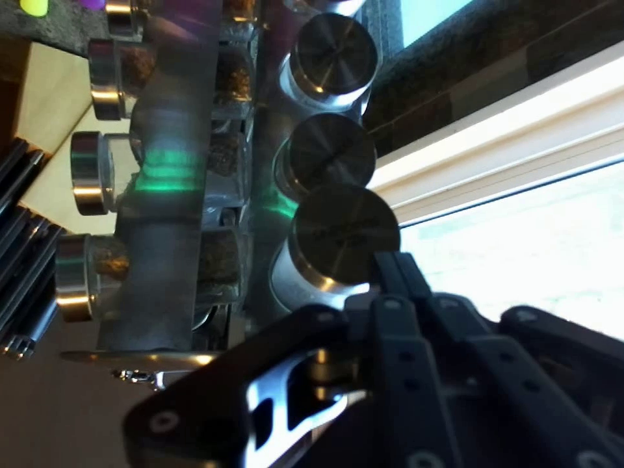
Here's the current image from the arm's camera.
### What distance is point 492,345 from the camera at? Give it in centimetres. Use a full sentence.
The range from the camera to point 492,345 is 10.2 cm.

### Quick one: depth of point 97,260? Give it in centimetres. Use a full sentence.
The distance between the lens and point 97,260 is 23.3 cm.

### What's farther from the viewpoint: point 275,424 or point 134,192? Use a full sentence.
Of point 275,424 and point 134,192, the camera is farther from point 134,192.

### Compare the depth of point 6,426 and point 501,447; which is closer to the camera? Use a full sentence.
For point 6,426 versus point 501,447, closer to the camera is point 501,447.

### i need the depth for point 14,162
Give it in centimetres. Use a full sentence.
Along the camera's viewing axis, point 14,162 is 47.4 cm out.

